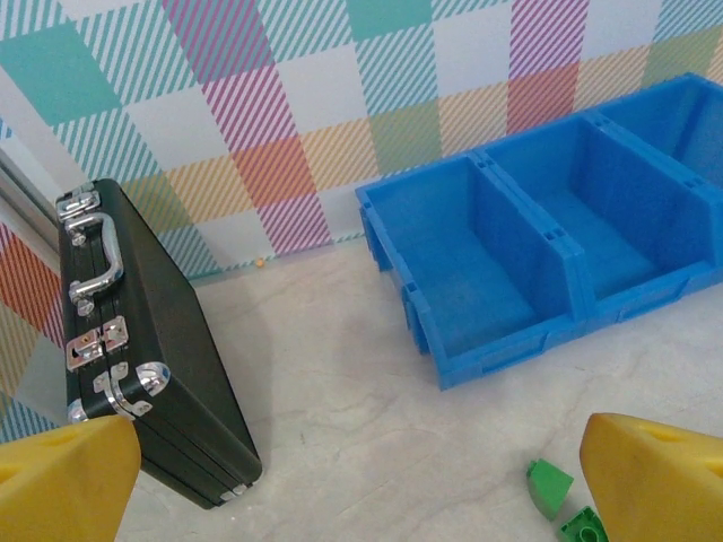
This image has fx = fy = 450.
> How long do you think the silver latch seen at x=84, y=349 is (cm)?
4
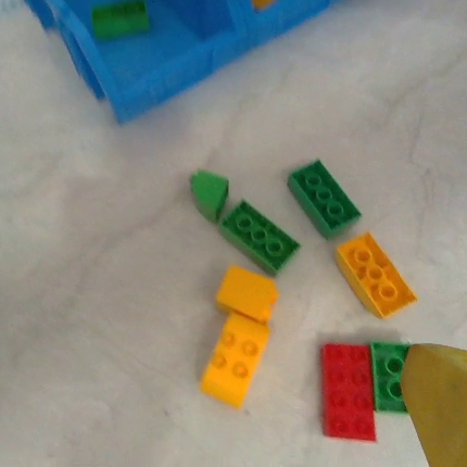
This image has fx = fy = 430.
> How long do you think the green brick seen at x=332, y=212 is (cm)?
7
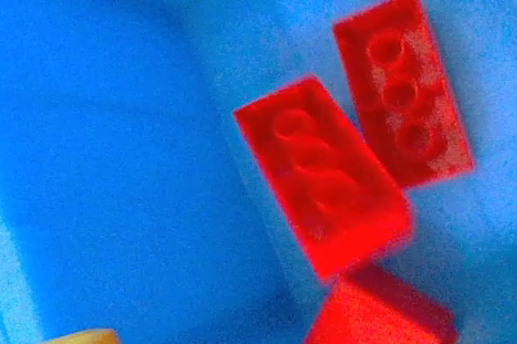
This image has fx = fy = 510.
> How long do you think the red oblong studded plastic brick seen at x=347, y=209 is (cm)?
6
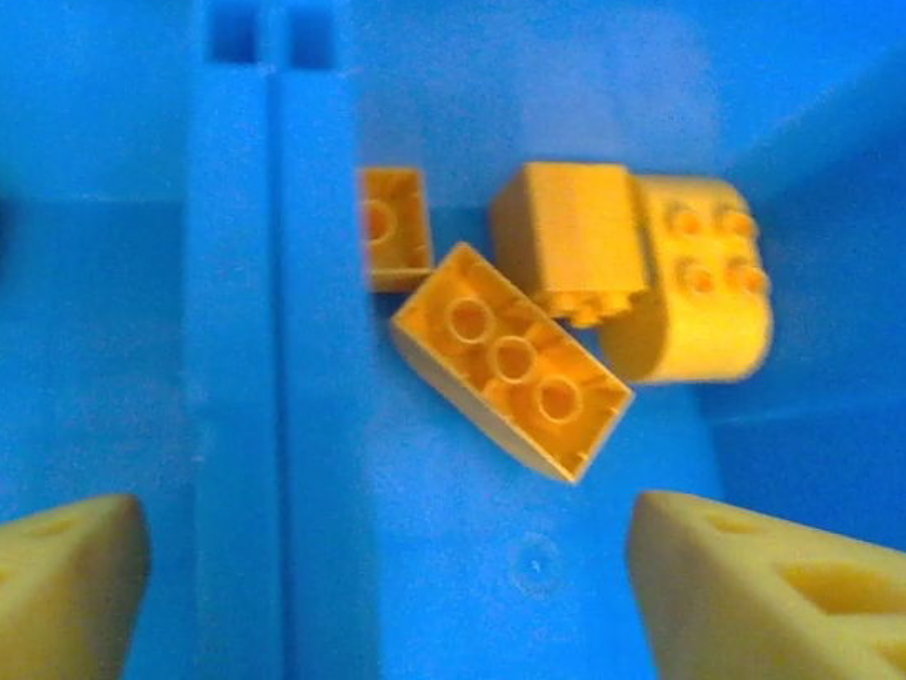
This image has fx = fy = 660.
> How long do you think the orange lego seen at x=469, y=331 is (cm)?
6
